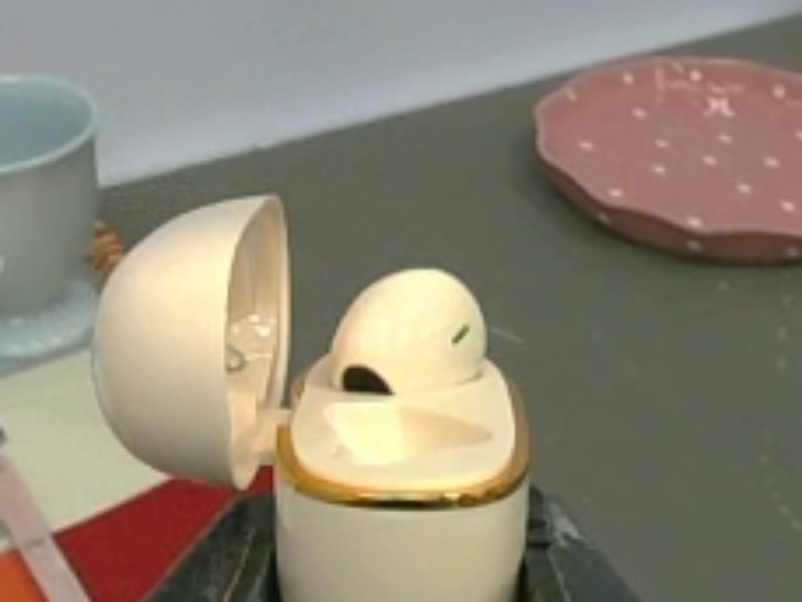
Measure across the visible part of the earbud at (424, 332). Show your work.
Actual size ≈ 1.5 cm
Endpoints: (337, 332), (485, 332)
Size in the image = 485 - 337 = 148 px
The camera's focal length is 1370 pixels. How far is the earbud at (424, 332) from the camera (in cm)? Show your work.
Depth = focal length · actual size / size in the image = 1370 · 1.5 / 148 = 13.9 cm
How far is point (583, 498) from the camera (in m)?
0.514
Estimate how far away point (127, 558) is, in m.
0.475
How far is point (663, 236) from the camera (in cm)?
64.9
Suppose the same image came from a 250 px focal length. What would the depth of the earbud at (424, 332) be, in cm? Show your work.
Depth = focal length · actual size / size in the image = 250 · 1.5 / 148 = 2.5 cm
